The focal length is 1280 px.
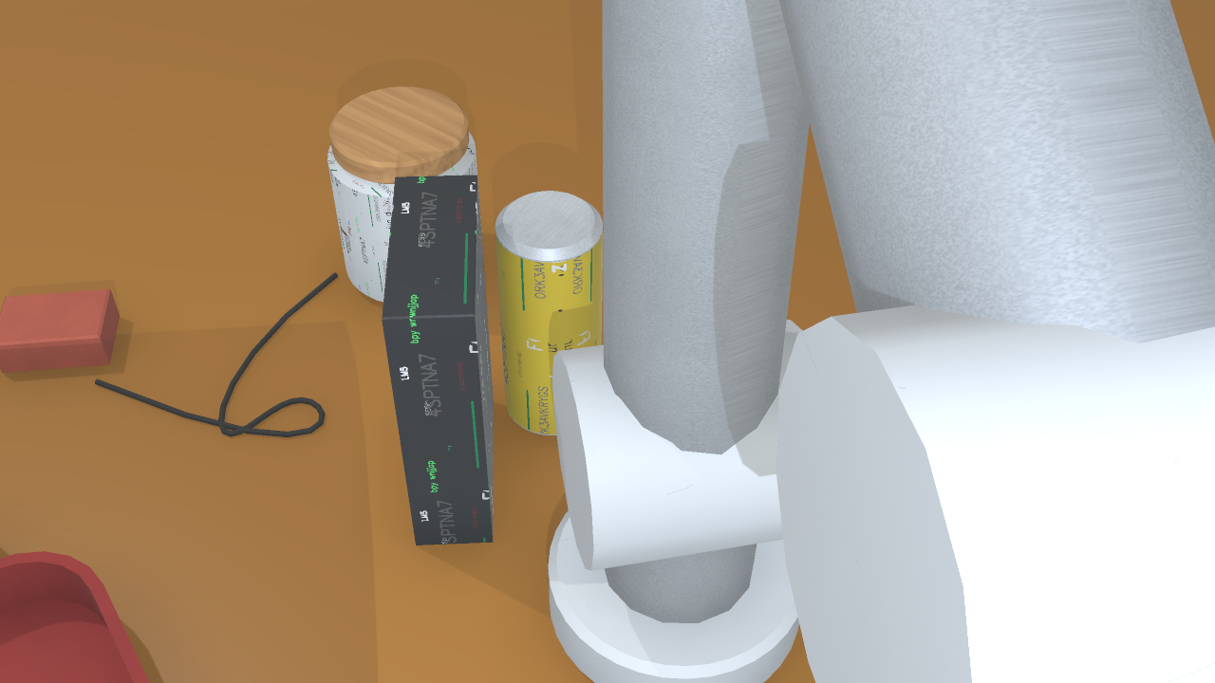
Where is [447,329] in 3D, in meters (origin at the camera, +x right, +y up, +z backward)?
(-0.068, 0.005, -0.546)

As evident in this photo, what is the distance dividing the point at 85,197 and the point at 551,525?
1.356 ft

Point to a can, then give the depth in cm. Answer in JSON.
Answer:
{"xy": [546, 295], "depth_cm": 62.7}

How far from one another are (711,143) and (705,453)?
14.1cm

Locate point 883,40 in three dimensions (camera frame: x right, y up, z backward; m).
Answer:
(0.050, 0.055, -0.232)

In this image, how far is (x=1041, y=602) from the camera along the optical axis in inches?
7.39

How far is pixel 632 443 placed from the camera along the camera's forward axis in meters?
0.497

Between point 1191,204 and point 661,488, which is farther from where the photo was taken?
point 661,488

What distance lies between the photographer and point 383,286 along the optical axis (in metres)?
0.762

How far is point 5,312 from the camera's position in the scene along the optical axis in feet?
2.409

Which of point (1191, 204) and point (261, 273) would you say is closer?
point (1191, 204)

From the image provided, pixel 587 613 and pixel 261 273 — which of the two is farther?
pixel 261 273

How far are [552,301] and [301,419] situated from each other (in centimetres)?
17.6

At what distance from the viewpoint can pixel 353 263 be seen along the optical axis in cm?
76.5

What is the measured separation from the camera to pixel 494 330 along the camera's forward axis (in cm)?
76.4

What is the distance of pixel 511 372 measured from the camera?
2.232 feet

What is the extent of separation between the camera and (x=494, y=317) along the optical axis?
77.2cm

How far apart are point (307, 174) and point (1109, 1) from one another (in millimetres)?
711
